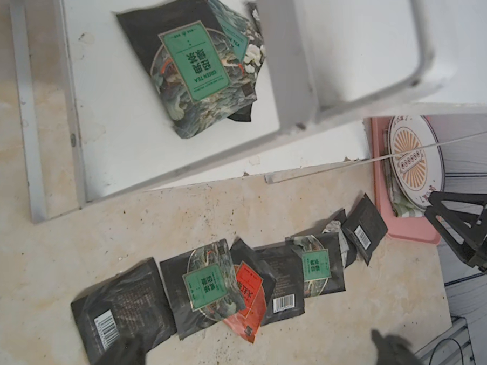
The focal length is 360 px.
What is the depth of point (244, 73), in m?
0.279
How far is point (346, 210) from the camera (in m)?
0.595
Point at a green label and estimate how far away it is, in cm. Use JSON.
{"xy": [189, 43], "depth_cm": 25.5}
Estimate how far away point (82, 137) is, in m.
0.208
